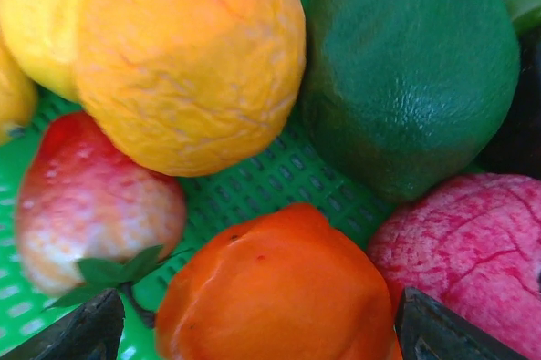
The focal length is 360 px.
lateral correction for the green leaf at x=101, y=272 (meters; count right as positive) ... -0.048
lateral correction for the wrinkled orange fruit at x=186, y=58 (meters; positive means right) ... -0.019
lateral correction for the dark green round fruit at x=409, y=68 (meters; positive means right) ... 0.040
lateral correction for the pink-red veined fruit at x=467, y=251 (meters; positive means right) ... 0.053
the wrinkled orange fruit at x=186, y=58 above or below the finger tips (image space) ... above
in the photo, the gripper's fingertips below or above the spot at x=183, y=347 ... above
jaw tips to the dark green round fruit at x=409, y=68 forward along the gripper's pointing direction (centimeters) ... 2.9
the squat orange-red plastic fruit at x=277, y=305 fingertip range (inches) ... 0.3
